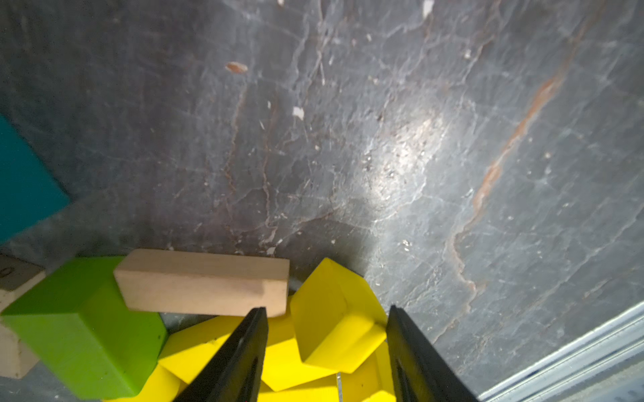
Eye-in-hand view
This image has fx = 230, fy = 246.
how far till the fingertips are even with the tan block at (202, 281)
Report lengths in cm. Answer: about 0.9 centimeters
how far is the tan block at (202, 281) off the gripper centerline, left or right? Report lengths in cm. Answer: left by 5.3 centimeters
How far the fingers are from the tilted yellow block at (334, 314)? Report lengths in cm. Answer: about 1.0 centimeters
